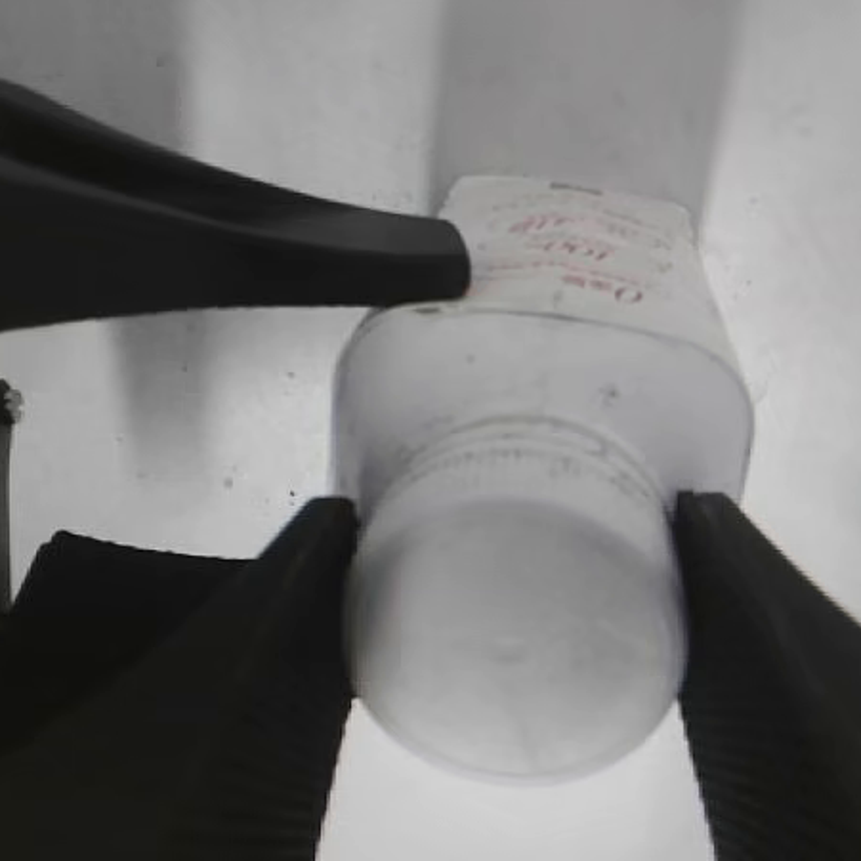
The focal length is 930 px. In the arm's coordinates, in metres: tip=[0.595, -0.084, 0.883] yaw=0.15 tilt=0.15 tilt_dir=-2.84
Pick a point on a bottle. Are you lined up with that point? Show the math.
Bottle: pixel (525, 422)
Going straight down, the gripper lands at: (518, 564)
Gap right in the image ≈ 0.001 m
Gap up in the image ≈ 0.023 m
Image right, in the arm's axes = (cos(yaw), sin(yaw)) = (cos(0.15), sin(0.15)) = (0.989, 0.149)
Image up, in the arm's axes = (-sin(yaw), cos(yaw)) = (-0.149, 0.989)
Move = gap right * image right + gap up * image up = 0.001 * (0.989, 0.149) + 0.023 * (-0.149, 0.989) = (-0.002, 0.023) m
Goal = tip + move = (0.595, -0.084) + (-0.002, 0.023) = (0.593, -0.061) m
Distance to move = sqrt((-0.002)^2 + 0.023^2) = 0.023 m
Lined up (within 0.02 m)? 0.023 >= 0.02, so no
